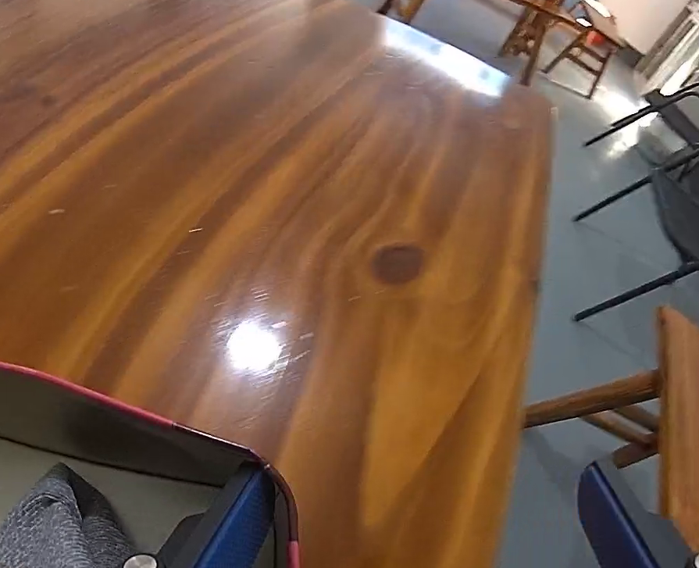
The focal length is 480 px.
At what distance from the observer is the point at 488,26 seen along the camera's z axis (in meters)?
2.636

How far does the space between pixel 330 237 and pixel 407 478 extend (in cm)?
12.2

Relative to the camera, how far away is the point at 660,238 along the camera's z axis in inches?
72.31

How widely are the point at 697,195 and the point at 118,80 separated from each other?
2.890 metres

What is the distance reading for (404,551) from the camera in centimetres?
15.8

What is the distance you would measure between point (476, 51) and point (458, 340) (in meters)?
2.508

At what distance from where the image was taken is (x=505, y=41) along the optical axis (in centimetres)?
236.0

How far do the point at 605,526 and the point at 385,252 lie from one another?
181 mm

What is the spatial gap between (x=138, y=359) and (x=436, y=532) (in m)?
0.135

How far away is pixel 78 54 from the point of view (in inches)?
10.98

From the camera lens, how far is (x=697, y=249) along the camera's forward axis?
109.8 cm

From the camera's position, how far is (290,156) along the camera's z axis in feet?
0.878

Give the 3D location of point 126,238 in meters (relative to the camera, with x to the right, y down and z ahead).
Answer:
(-0.104, -0.023, 0.206)

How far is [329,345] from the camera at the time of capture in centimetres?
20.3

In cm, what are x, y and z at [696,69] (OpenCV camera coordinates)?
(203.6, -141.6, 216.9)

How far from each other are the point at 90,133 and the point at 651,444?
119.5 cm

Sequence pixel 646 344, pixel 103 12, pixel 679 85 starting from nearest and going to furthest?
pixel 103 12 → pixel 646 344 → pixel 679 85

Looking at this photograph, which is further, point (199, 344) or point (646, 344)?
point (646, 344)

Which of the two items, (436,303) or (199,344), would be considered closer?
(199,344)

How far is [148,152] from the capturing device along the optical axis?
9.45 inches

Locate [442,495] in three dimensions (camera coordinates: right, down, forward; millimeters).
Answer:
(36, 84, 175)

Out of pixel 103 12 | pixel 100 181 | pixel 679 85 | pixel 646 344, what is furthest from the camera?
pixel 679 85
